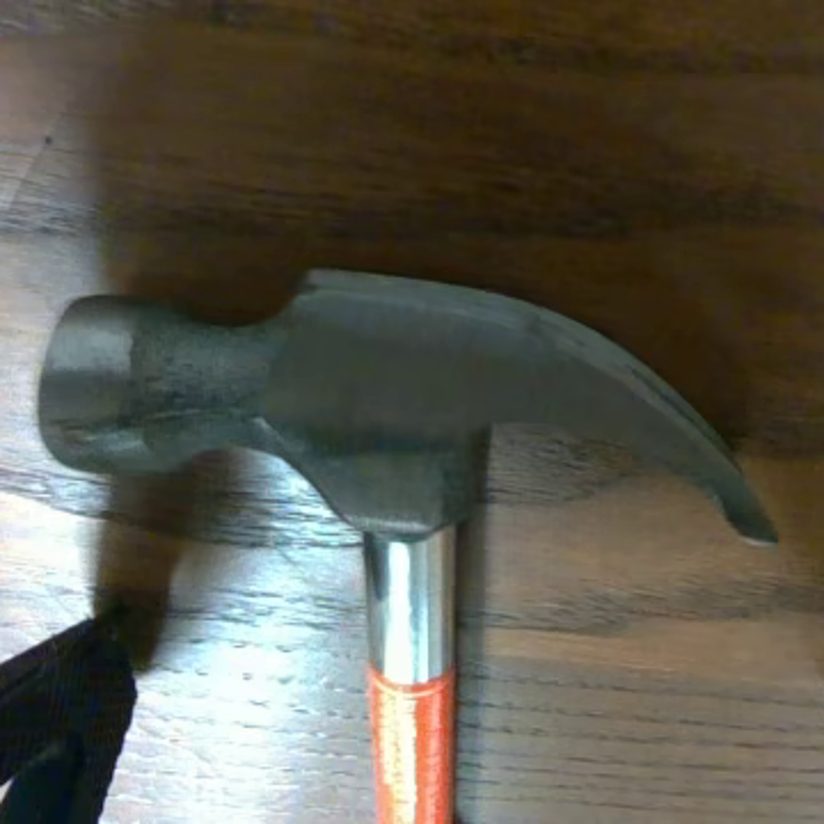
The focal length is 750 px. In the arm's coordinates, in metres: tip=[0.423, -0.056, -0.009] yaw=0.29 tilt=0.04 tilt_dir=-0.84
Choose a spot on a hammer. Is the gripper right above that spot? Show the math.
Hammer: at (365, 387)
Spot straight below the gripper: (476, 660)
Offset right in the image ~ -0.009 m
Offset up in the image ~ 0.047 m
Image right, in the arm's axes = (cos(yaw), sin(yaw)) = (cos(0.29), sin(0.29)) = (0.958, 0.286)
Image up, in the arm's axes = (-sin(yaw), cos(yaw)) = (-0.286, 0.958)
Move = offset right * image right + offset up * image up = -0.009 * (0.958, 0.286) + 0.047 * (-0.286, 0.958) = (-0.022, 0.042) m
Target = tip + move = (0.423, -0.056) + (-0.022, 0.042) = (0.401, -0.014) m
Distance to move = sqrt((-0.022)**2 + 0.042**2) = 0.047 m
Lined up (within 0.02 m)? 0.047 >= 0.02, so no
